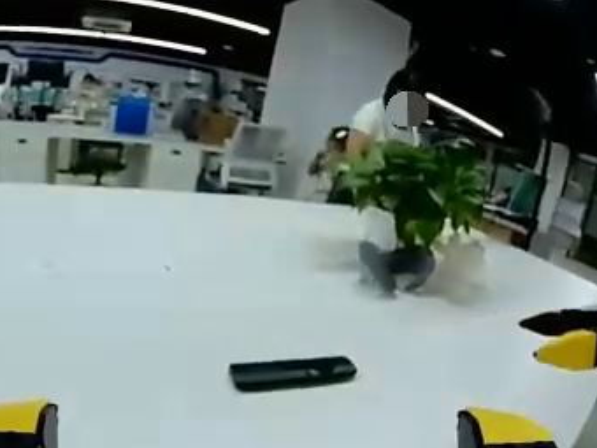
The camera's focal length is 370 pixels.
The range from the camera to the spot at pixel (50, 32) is 139 inches.
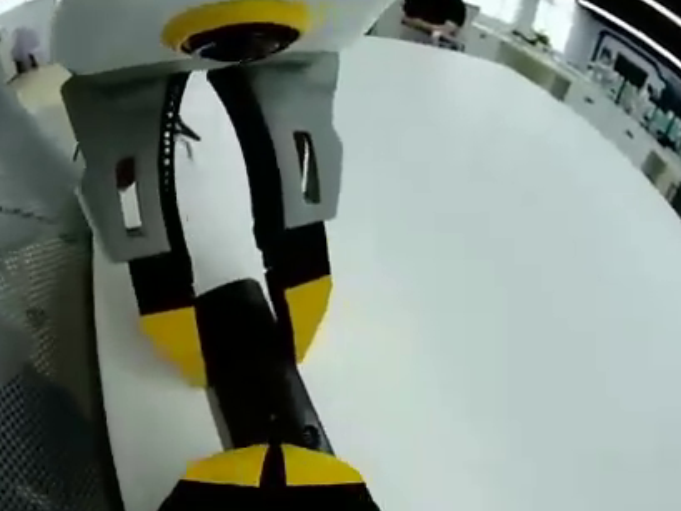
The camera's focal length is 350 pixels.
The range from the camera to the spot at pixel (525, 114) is 23 inches.
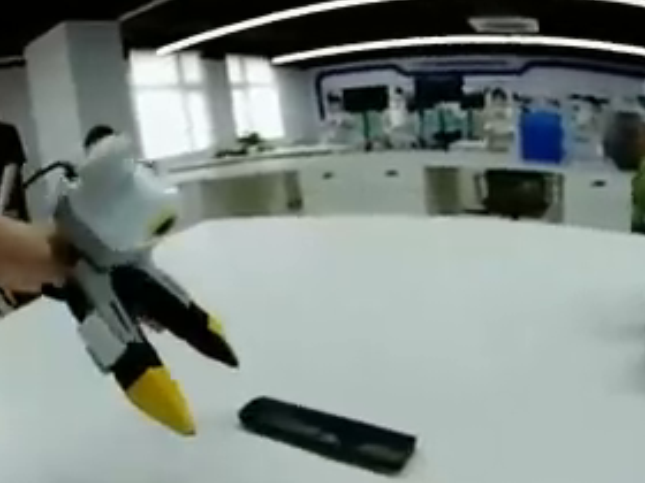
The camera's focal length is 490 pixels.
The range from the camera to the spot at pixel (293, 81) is 222 inches.
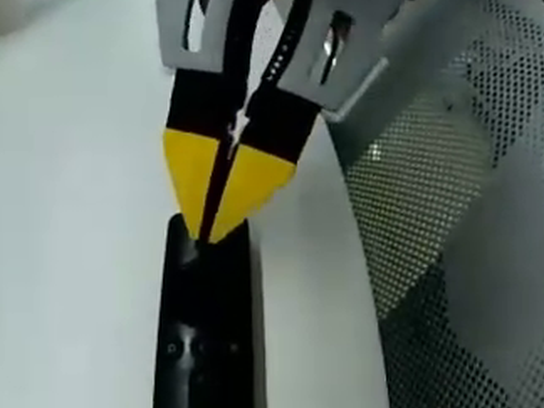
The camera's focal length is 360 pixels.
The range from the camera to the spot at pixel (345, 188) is 8 inches.
